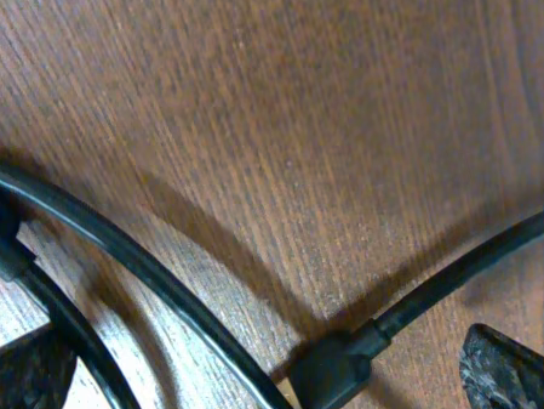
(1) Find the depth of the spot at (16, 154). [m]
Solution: 0.086m.
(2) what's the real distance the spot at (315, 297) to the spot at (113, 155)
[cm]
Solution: 6.1cm.
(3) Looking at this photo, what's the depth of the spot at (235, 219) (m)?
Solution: 0.095m.
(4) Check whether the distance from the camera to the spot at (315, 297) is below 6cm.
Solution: No.
